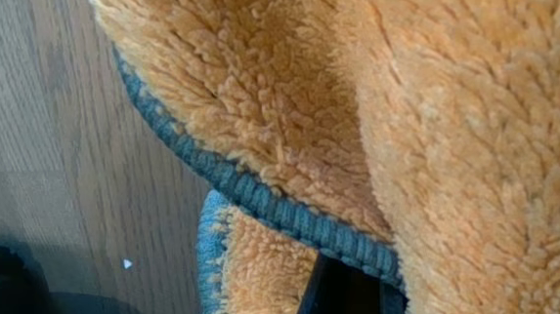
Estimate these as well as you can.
(1) Checking: how far is pixel x=188, y=260 from my camera right now?
Solution: 513 mm
(2) Checking: how far is pixel x=149, y=244 from my camera right now?
Solution: 513 mm
(3) Checking: how far is pixel x=146, y=274 from my camera right now?
Solution: 527 mm
(4) Checking: how far is pixel x=99, y=179 from my camera right now?
Solution: 498 mm
(5) Checking: how far is pixel x=131, y=131 from my camera right now?
Solution: 475 mm
(6) Checking: how far is pixel x=141, y=285 from my camera right now?
Solution: 532 mm
